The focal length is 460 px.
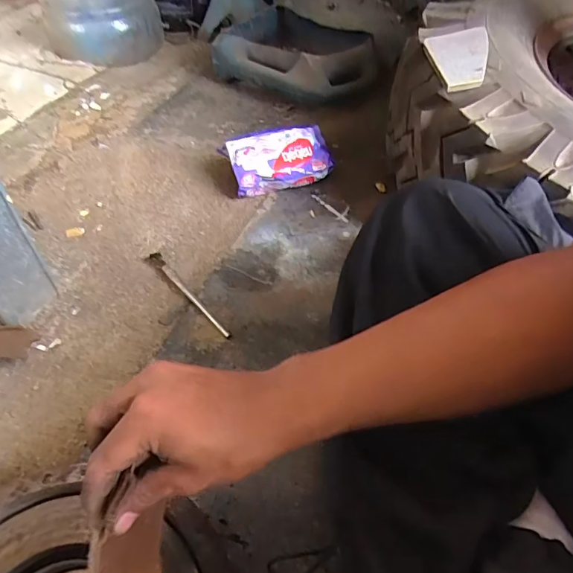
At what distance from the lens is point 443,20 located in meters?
0.640

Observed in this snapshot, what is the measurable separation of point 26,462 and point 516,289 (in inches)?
18.64

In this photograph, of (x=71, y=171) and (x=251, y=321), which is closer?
(x=251, y=321)

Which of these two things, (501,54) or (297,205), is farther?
(297,205)

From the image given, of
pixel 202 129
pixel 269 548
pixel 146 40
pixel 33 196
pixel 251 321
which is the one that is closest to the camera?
pixel 269 548

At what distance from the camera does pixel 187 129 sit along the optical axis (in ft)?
2.651

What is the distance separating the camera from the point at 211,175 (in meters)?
0.743

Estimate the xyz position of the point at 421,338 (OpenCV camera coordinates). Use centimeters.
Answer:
(8.7, 3.4, 29.5)

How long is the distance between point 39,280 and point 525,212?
1.684 ft

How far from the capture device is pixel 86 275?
1.956ft

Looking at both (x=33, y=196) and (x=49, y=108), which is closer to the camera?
(x=33, y=196)

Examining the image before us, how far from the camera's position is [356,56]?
32.24 inches

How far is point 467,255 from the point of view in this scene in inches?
13.62

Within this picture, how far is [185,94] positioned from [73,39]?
26.5 cm

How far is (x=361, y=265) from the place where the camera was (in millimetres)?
407

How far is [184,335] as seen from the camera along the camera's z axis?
0.559 meters

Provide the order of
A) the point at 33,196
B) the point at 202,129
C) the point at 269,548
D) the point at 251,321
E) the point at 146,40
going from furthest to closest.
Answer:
the point at 146,40 → the point at 202,129 → the point at 33,196 → the point at 251,321 → the point at 269,548

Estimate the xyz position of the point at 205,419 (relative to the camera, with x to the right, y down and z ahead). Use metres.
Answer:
(-0.047, 0.078, 0.270)

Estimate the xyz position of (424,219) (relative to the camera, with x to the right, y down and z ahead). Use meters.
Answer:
(0.111, -0.054, 0.370)

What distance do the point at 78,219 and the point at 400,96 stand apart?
1.628 ft

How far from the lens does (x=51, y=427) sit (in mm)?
481

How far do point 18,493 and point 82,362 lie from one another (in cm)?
16.6

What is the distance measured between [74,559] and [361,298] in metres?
0.318
